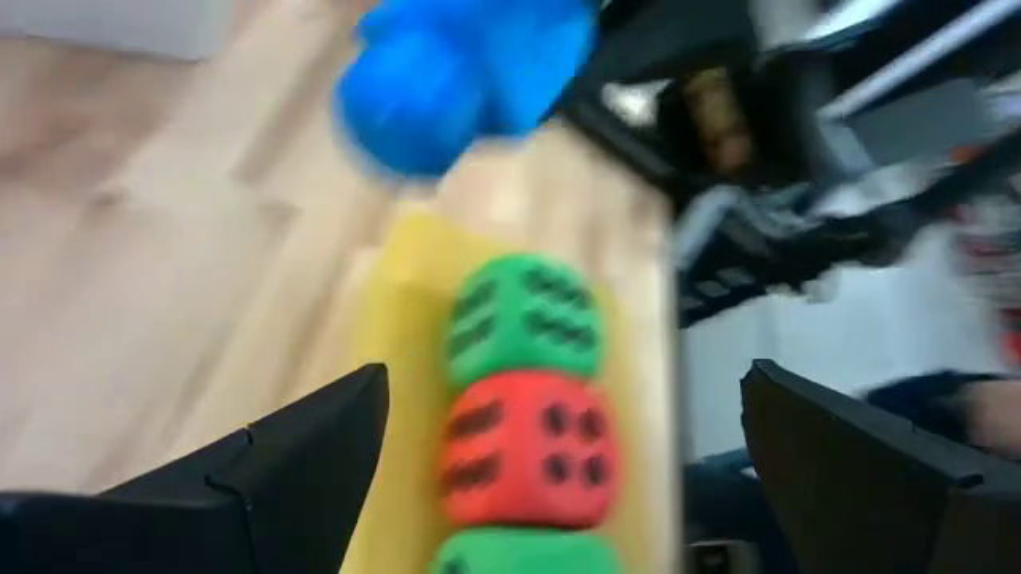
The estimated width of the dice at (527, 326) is 0.100 meters.
